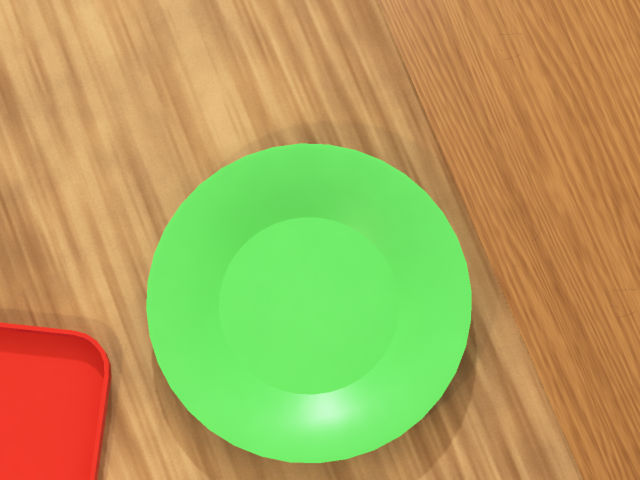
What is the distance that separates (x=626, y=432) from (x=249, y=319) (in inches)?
38.56

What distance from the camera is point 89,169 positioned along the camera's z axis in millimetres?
833

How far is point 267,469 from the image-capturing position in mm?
799

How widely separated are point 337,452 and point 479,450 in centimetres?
7.4

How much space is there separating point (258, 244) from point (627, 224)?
100.8 centimetres

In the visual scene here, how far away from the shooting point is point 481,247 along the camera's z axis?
2.714 feet

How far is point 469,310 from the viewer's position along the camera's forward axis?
2.628 ft

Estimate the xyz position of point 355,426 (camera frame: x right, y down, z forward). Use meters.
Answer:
(0.018, 0.092, 0.791)

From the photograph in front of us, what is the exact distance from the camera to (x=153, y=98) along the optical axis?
0.84m

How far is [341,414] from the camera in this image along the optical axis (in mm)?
796

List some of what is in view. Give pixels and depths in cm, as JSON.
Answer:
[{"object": "plate", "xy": [309, 303], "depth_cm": 81.5}]

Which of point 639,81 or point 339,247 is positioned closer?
point 339,247

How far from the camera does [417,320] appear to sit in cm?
80.9

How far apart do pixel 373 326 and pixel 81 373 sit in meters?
0.15

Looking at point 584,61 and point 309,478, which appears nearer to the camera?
point 309,478

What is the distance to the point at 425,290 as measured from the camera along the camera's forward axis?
81.0 cm

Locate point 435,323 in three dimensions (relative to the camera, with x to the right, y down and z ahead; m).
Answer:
(0.058, 0.042, 0.805)
